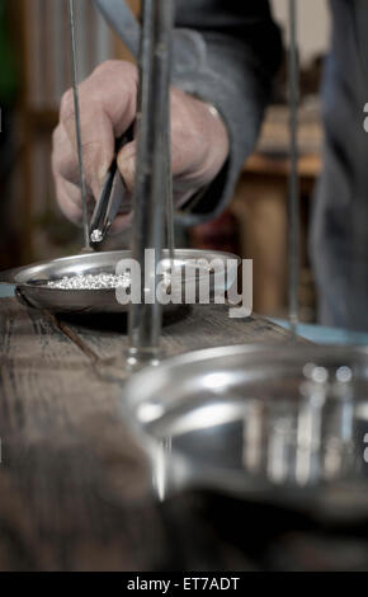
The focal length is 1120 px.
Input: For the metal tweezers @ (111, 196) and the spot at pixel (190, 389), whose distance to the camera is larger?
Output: The metal tweezers @ (111, 196).
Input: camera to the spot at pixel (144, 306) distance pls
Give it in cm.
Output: Around 53.2 centimeters.
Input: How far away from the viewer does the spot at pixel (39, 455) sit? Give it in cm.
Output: Around 47.2 centimeters.
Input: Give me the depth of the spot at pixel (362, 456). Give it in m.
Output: Around 0.488 meters.
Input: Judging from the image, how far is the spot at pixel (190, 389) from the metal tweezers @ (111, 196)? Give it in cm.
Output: Around 20.4 centimeters.
